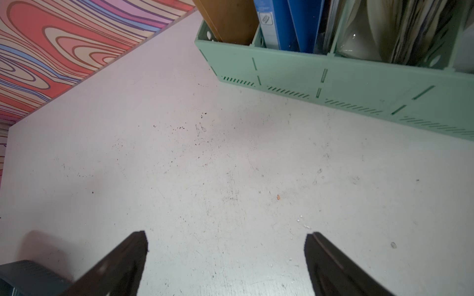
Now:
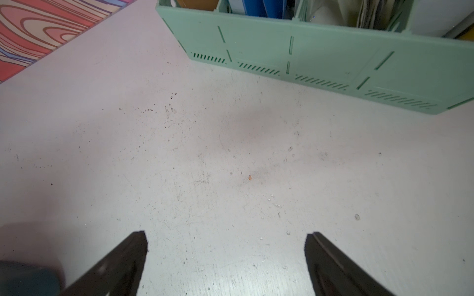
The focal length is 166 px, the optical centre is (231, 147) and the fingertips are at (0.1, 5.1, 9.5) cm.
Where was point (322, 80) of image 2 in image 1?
[354, 105]
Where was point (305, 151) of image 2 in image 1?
[335, 173]
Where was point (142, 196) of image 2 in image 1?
[173, 208]
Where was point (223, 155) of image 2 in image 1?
[251, 174]
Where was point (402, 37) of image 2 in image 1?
[444, 74]
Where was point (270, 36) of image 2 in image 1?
[303, 67]
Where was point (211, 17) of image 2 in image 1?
[247, 50]
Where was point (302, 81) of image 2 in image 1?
[332, 105]
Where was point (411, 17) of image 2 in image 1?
[454, 55]
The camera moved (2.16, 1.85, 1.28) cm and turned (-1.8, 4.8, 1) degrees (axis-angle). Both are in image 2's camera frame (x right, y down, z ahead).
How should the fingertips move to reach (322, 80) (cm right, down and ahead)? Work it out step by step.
Same point in image 1: (354, 105)
Lens distortion: small, but non-square pixels can throw off triangulation
Depth by eye ~ 20.0 cm
Right of the camera ~ 11.0 cm
Down from the camera ~ -7.5 cm
Offset = (right, down, depth) - fingertips = (11.0, -7.5, 20.0) - (0.1, 5.1, 9.5) = (10.9, -12.6, 10.5) cm
Would the fingertips close on that exact spot? no
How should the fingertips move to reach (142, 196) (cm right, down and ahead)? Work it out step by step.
Same point in image 1: (173, 208)
Lens distortion: small
Corrected for the turn = (173, 208) rotated by (1.8, -4.8, -1) degrees = (159, 205)
Parallax in x = 159 - 142 = 17 px
Pixels from centre = 159 - 231 = -72 px
Depth = (focal length * move right - pixels from centre * move ahead) / parallax = (166 * 2.16 - (-72) * 1.28) / 17 = (358.56 - (-92.16)) / 17 = 450.72 / 17 = 26.5 cm
Right of the camera ~ -14.2 cm
Down from the camera ~ 7.2 cm
Offset = (right, down, depth) - fingertips = (-14.2, 7.2, 26.5) - (0.1, 5.1, 9.5) = (-14.3, 2.1, 17.0) cm
Would the fingertips close on that exact spot? no
